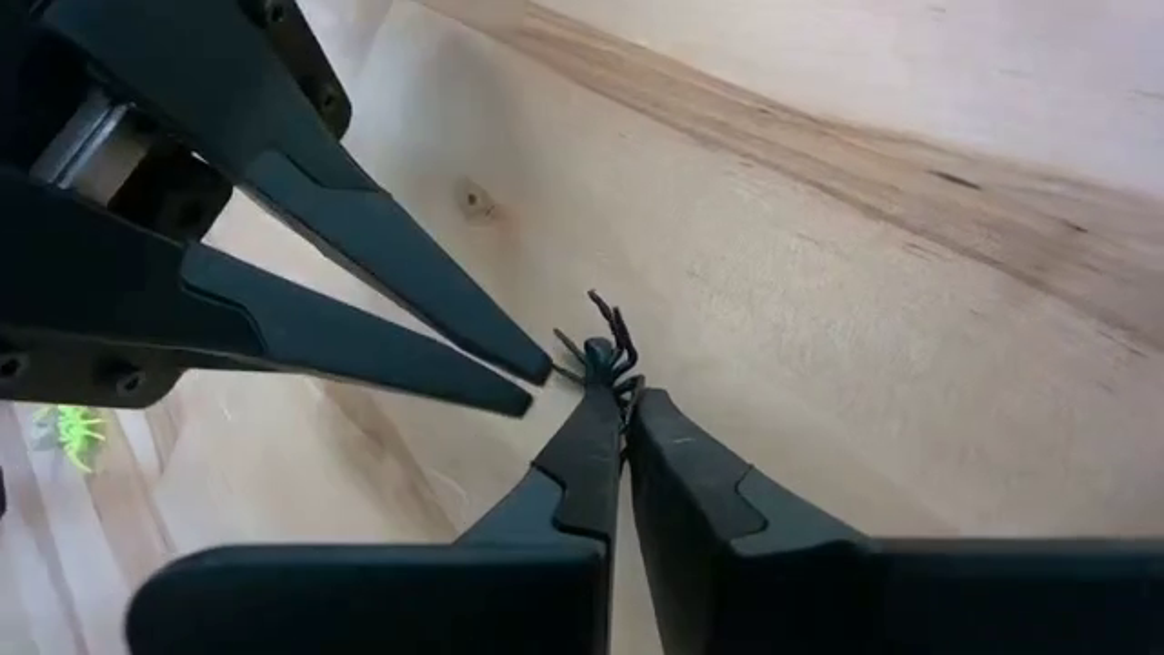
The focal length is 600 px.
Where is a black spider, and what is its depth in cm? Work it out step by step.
Position in the image: (608, 357)
Edge pixels: (584, 387), (628, 334)
Apparent span = sqrt((628 - 584)**2 + (387 - 334)**2) = 69 px
True span ~ 1.4 cm
Depth = focal length * true span / apparent span = 600 * 1.4 / 69 = 12.2 cm
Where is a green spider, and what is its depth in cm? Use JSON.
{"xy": [79, 439], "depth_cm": 27.5}
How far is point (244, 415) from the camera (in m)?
0.198
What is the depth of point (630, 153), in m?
0.123
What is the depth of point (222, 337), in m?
0.080
